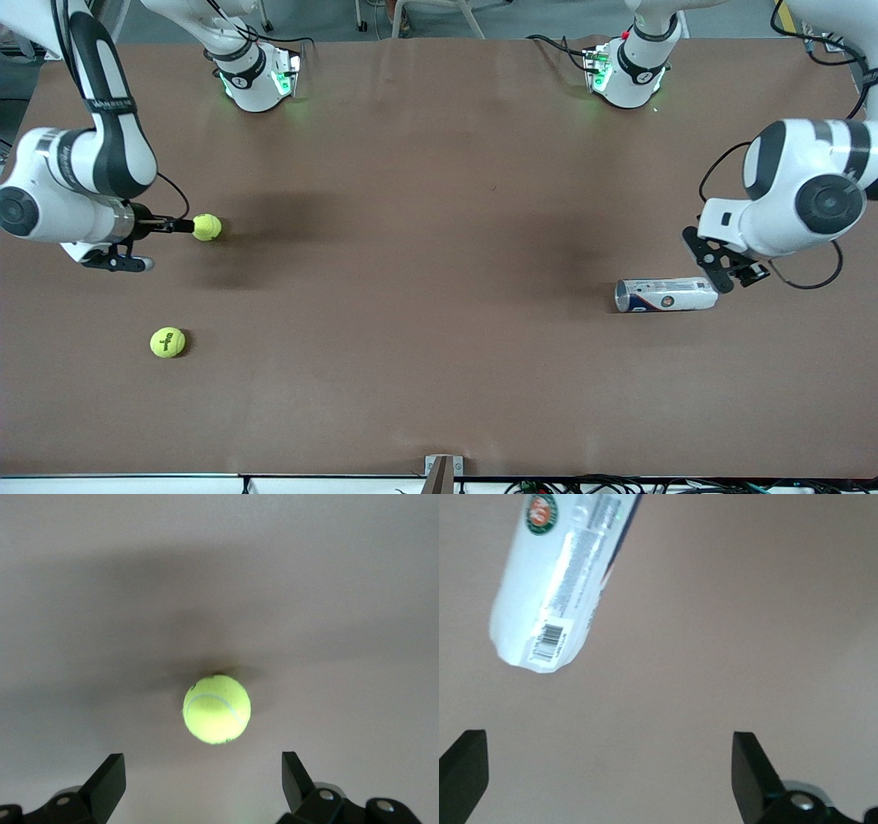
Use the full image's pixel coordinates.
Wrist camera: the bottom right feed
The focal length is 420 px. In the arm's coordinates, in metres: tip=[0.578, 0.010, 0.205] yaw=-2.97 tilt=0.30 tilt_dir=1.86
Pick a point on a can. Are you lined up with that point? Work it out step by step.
Can: pixel (579, 519)
Spot straight below the gripper: (615, 582)
Offset right in the picture ≈ -0.018 m
Offset up in the picture ≈ 0.069 m
Picture right, in the arm's axes = (cos(yaw), sin(yaw)) = (cos(-2.97), sin(-2.97)) = (-0.985, -0.171)
Picture up, in the arm's axes = (-sin(yaw), cos(yaw)) = (0.171, -0.985)
Move = offset right * picture right + offset up * picture up = -0.018 * (-0.985, -0.171) + 0.069 * (0.171, -0.985) = (0.030, -0.065) m
New position = tip + move = (0.578, 0.010) + (0.030, -0.065) = (0.608, -0.055) m
Distance to move = sqrt(0.030^2 + (-0.065)^2) = 0.072 m
Lined up (within 0.02 m)? 0.072 >= 0.02, so no
